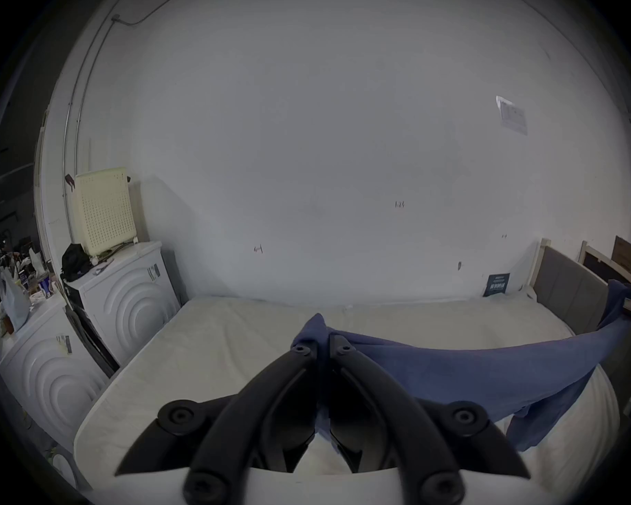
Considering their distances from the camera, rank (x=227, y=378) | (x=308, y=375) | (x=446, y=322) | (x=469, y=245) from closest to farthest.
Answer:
1. (x=308, y=375)
2. (x=227, y=378)
3. (x=446, y=322)
4. (x=469, y=245)

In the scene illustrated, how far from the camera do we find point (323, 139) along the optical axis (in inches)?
27.65

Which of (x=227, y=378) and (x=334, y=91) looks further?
(x=334, y=91)

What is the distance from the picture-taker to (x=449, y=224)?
72.8 cm

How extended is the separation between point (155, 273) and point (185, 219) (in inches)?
13.69

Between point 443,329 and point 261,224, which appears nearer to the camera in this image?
point 443,329

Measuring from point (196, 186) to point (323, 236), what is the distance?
70.5 centimetres

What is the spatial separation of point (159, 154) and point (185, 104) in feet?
1.097

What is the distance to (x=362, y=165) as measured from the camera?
0.715 metres

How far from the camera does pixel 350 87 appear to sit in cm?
60.2

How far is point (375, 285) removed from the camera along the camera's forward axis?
0.885m

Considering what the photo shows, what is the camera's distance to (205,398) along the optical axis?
420mm

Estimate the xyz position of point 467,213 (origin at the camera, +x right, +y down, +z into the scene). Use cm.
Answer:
(68.1, -17.5, 69.4)

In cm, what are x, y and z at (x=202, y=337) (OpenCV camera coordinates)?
(-46.4, 34.8, 67.0)

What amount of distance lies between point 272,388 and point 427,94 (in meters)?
0.987

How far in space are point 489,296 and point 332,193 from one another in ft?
3.292

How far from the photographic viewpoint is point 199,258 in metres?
1.009

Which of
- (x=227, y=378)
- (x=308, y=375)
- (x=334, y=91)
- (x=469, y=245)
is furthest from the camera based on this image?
(x=469, y=245)

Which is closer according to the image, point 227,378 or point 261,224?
point 227,378

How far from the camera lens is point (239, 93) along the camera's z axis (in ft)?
2.175

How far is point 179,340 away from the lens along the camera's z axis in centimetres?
64.1

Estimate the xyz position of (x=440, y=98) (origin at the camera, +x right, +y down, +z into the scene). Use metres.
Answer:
(0.522, -0.653, 0.541)

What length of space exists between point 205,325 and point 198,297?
10.63 inches
